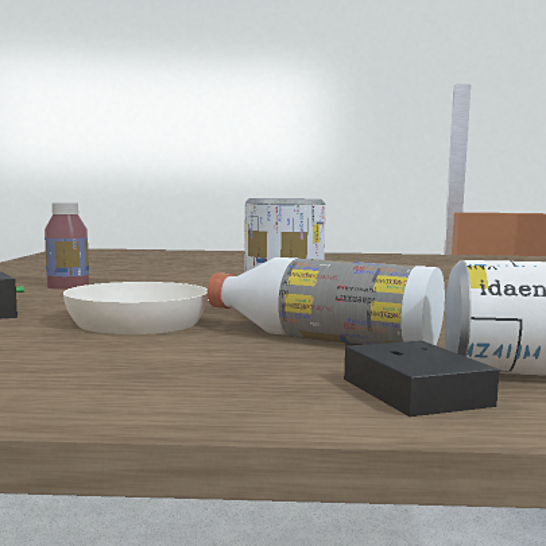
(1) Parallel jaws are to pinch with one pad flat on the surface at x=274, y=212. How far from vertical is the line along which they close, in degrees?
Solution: Roughly 90 degrees.
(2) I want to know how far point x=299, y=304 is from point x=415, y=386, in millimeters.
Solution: Roughly 176 mm.
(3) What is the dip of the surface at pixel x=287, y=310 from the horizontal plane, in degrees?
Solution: Roughly 79 degrees.
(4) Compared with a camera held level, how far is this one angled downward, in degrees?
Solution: Roughly 7 degrees.
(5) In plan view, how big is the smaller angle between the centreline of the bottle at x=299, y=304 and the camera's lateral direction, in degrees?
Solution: Roughly 28 degrees.
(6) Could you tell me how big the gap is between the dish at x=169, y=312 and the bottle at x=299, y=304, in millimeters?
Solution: Roughly 6 mm.
